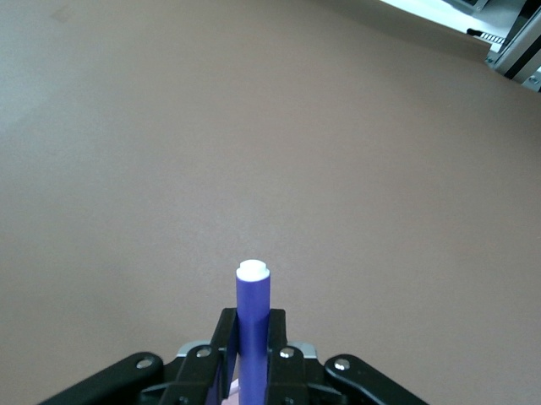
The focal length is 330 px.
Find the distance between point (182, 112) and the slim purple pen located at (251, 325). Report lengths in centimeters. Just the number.
Answer: 28.3
Find the depth of the slim purple pen located at (251, 325). Report lengths in centimeters. Just the number.
Answer: 14.3
How far from the camera would you say point (240, 363) is, in centimeters? Just the number.
Answer: 14.9
